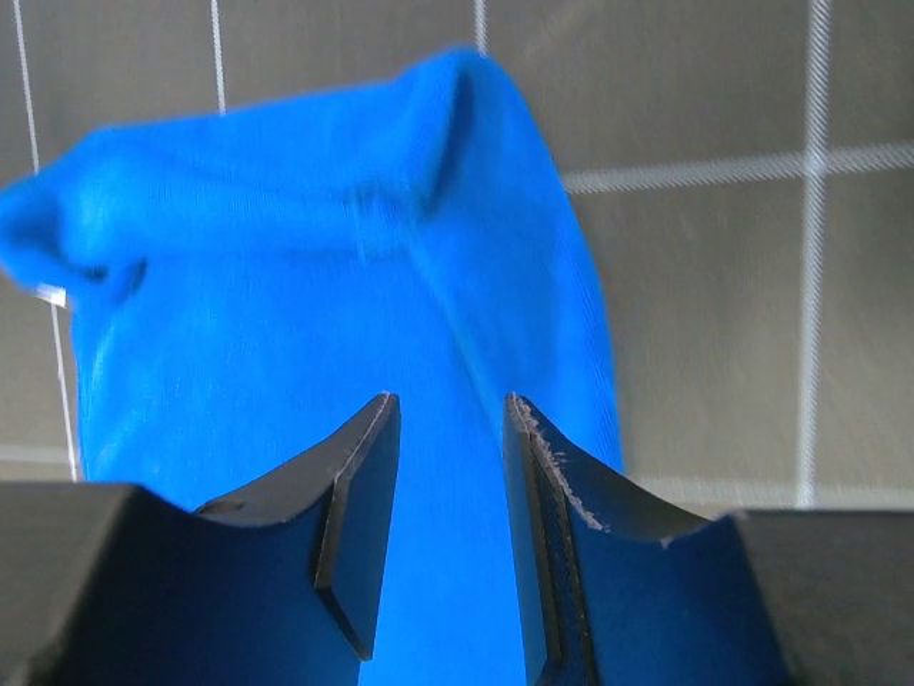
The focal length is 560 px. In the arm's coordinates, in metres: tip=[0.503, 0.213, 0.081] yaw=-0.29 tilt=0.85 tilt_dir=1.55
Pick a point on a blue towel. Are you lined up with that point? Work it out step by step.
Blue towel: pixel (277, 263)
Where the gripper would land, going straight down: (494, 383)
Offset right in the image ≈ -0.088 m
Offset up in the image ≈ 0.044 m
Image right, in the arm's axes = (cos(yaw), sin(yaw)) = (cos(-0.29), sin(-0.29)) = (0.958, -0.286)
Image up, in the arm's axes = (-sin(yaw), cos(yaw)) = (0.286, 0.958)
Move = offset right · image right + offset up · image up = -0.088 · (0.958, -0.286) + 0.044 · (0.286, 0.958) = (-0.072, 0.067) m
Goal = tip + move = (0.503, 0.213) + (-0.072, 0.067) = (0.431, 0.280) m
Length of the move = √((-0.072)² + 0.067²) = 0.098 m
Lined up (within 0.02 m)? 0.098 ≥ 0.02, so no
